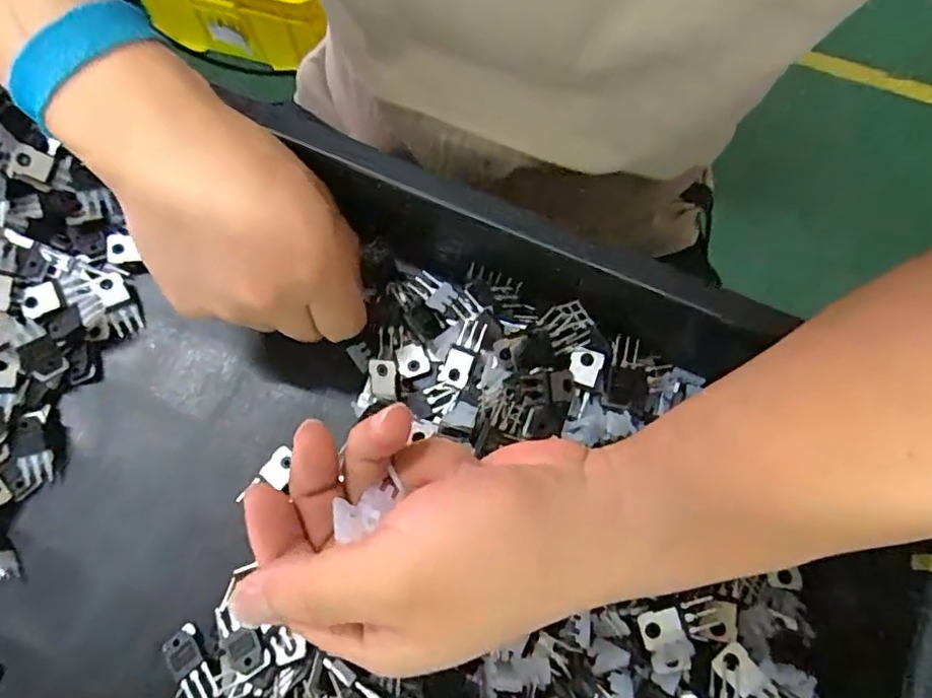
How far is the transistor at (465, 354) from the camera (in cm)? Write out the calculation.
Endpoints: (476, 318), (449, 385)
Actual size ≈ 3.6 cm
Apparent size = √((476 − 449)² + (385 − 318)²) = 72 px
Focal length ≈ 610 px
Depth = focal length × actual size ÷ apparent size = 610 × 3.6 ÷ 72 = 30.5 cm
